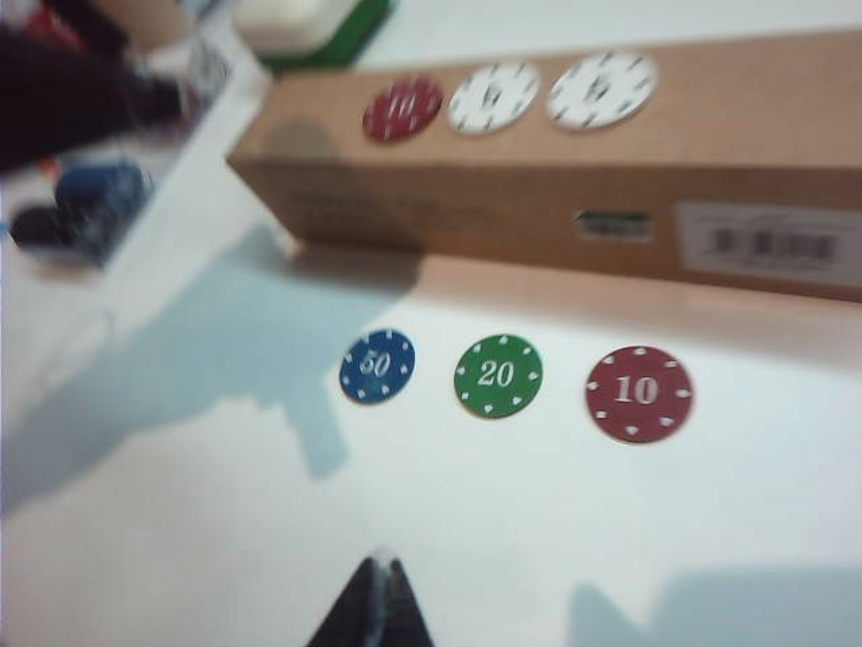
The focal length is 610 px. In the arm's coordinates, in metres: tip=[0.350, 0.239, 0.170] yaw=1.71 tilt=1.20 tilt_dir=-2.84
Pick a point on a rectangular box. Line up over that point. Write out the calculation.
Rectangular box: pixel (729, 185)
Going straight down, the gripper lands: below the image
Offset right in the image ≈ 0.077 m
Offset up in the image ≈ 0.126 m
Image right, in the arm's axes = (cos(yaw), sin(yaw)) = (cos(1.71), sin(1.71)) = (-0.139, 0.990)
Image up, in the arm's axes = (-sin(yaw), cos(yaw)) = (-0.990, -0.139)
Move = offset right · image right + offset up · image up = 0.077 · (-0.139, 0.990) + 0.126 · (-0.990, -0.139) = (-0.135, 0.059) m
Target = tip + move = (0.350, 0.239) + (-0.135, 0.059) = (0.215, 0.298) m
Distance to move = √((-0.135)² + 0.059²) = 0.147 m
Lined up before the move (within 0.02 m)? 0.147 ≥ 0.02, so no
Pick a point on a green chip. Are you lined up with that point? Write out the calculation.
Green chip: pixel (499, 374)
Going straight down, the gripper lands: below the image
Offset right in the image ≈ -0.017 m
Offset up in the image ≈ 0.105 m
Image right, in the arm's axes = (cos(yaw), sin(yaw)) = (cos(1.71), sin(1.71)) = (-0.139, 0.990)
Image up, in the arm's axes = (-sin(yaw), cos(yaw)) = (-0.990, -0.139)
Move = offset right · image right + offset up · image up = -0.017 · (-0.139, 0.990) + 0.105 · (-0.990, -0.139) = (-0.102, -0.031) m
Target = tip + move = (0.350, 0.239) + (-0.102, -0.031) = (0.248, 0.208) m
Distance to move = √((-0.102)² + (-0.031)²) = 0.107 m
Lined up (within 0.02 m)? 0.107 ≥ 0.02, so no
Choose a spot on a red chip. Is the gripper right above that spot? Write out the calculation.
Red chip: pixel (639, 387)
Going straight down, the gripper lands: below the image
Offset right in the image ≈ 0.037 m
Offset up in the image ≈ 0.089 m
Image right, in the arm's axes = (cos(yaw), sin(yaw)) = (cos(1.71), sin(1.71)) = (-0.139, 0.990)
Image up, in the arm's axes = (-sin(yaw), cos(yaw)) = (-0.990, -0.139)
Move = offset right · image right + offset up · image up = 0.037 · (-0.139, 0.990) + 0.089 · (-0.990, -0.139) = (-0.093, 0.024) m
Target = tip + move = (0.350, 0.239) + (-0.093, 0.024) = (0.257, 0.263) m
Distance to move = √((-0.093)² + 0.024²) = 0.096 m
Lined up (within 0.02 m)? 0.096 ≥ 0.02, so no
